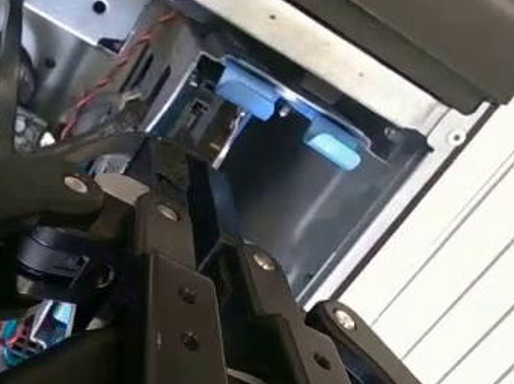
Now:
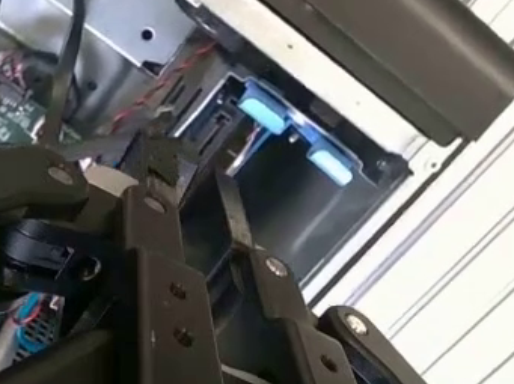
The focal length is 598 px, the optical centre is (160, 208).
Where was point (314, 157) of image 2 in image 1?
[313, 141]
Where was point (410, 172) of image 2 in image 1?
[429, 148]
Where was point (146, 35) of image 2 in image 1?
[99, 7]
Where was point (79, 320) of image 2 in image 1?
on the gripper
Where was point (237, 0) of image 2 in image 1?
out of view
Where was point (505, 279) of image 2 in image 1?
out of view
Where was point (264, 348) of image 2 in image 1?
on the gripper
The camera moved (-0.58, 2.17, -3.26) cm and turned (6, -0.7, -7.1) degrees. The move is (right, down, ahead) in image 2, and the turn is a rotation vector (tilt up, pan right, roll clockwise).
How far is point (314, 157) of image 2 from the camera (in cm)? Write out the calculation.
Same point in image 1: (313, 141)
Lens distortion: small
Without the rotation = (313, 141) rotated by (-6, 0.7, 7.1) degrees = (323, 223)
Parallax in y = 223 - 157 = 66 px
Pixels from centre = 223 - 208 = 15 px
Depth = (focal length * move down - pixels from centre * move ahead) / parallax = (598 * 2.17 - 15 * (-3.26)) / 66 = (1297.66 - (-48.9)) / 66 = 1346.56 / 66 = 20.4 cm
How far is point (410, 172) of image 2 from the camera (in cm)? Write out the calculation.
Same point in image 1: (429, 148)
Lens distortion: small
Without the rotation = (429, 148) rotated by (-6, 0.7, 7.1) degrees = (439, 245)
Parallax in y = 245 - 172 = 73 px
Pixels from centre = 245 - 208 = 37 px
Depth = (focal length * move down - pixels from centre * move ahead) / parallax = (598 * 2.17 - 37 * (-3.26)) / 73 = (1297.66 - (-120.62)) / 73 = 1418.28 / 73 = 19.4 cm
